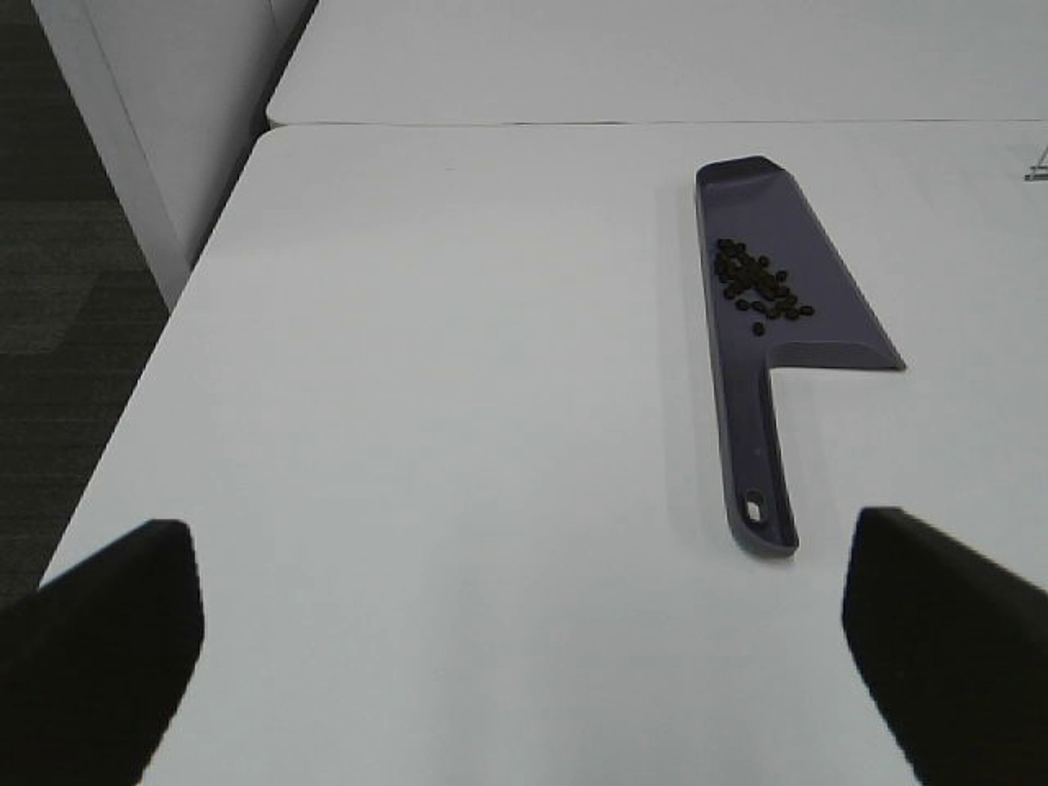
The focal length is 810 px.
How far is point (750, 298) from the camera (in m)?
0.506
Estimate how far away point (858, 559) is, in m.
0.118
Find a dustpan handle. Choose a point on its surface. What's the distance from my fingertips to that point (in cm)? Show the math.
Where the fingertips would meet: pixel (520, 569), depth ≈ 12.1 cm
Dustpan handle: pixel (762, 483), depth ≈ 41.9 cm
Ahead = object depth - fingertip depth = 41.9 - 12.1 = 29.8 cm
Right of the fingertips ≈ 12.5 cm
Down from the fingertips ≈ 3.4 cm
Total distance = √(ahead² + right² + down²) = √(29.8² + 12.5² + 3.4²) = 32.5 cm
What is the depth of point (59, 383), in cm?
143.1
